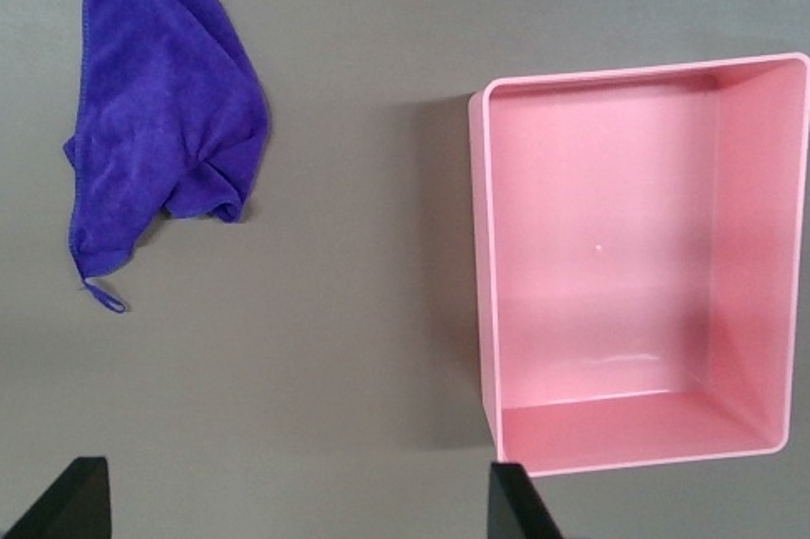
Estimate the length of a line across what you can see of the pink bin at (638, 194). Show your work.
Real size ≈ 33.4 cm
Edges: (640, 69), (658, 463)
Apparent size = √((658 - 640)² + (463 - 69)²) = 394 px
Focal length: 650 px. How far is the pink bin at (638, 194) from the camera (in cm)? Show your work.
Distance from the camera = focal length · real size / apparent size = 650 · 33.4 / 394 = 55.1 cm
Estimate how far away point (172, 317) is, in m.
0.597
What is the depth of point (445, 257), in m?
0.588
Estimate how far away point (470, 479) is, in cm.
63.8
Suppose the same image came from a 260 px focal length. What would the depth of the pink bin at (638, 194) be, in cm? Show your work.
Distance from the camera = focal length · real size / apparent size = 260 · 33.4 / 394 = 22.0 cm
